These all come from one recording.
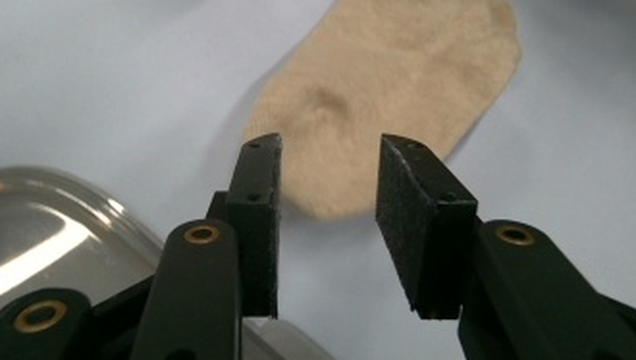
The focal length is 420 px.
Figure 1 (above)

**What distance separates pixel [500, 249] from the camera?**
about 7.2 cm

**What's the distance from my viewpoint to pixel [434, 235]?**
about 7.9 cm

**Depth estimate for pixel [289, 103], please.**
about 15.4 cm

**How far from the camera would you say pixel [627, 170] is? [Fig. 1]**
about 21.6 cm

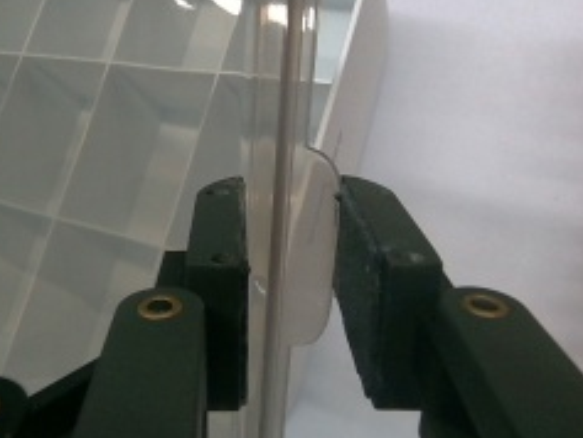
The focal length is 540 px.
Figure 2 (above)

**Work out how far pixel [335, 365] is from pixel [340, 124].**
about 10.7 cm

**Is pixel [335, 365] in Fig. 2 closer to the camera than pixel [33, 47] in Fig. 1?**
no

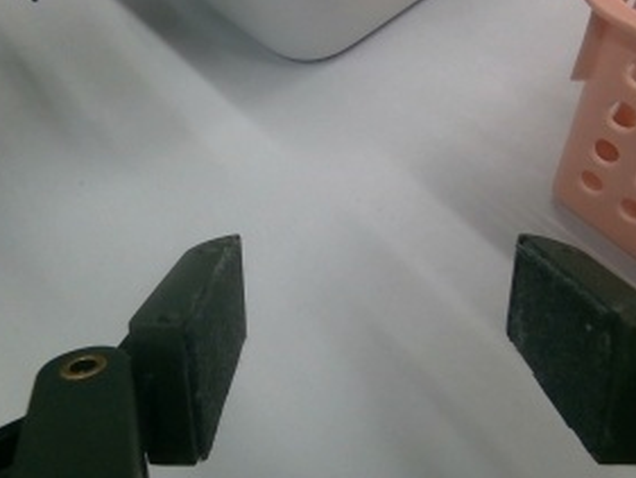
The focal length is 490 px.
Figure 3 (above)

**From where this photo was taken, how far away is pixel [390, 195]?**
about 19.4 cm

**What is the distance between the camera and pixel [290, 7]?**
about 21.1 cm

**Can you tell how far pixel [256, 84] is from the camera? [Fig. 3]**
about 23.7 cm

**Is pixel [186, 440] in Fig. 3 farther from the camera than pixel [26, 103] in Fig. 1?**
no

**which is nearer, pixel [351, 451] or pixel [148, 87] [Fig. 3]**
pixel [351, 451]

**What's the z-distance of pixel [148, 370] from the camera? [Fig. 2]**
about 6.0 cm

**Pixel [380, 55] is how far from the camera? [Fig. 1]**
about 18.3 cm

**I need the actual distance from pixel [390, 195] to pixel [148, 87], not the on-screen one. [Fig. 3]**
about 13.8 cm

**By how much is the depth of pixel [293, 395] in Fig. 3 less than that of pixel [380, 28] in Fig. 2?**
7.2 cm

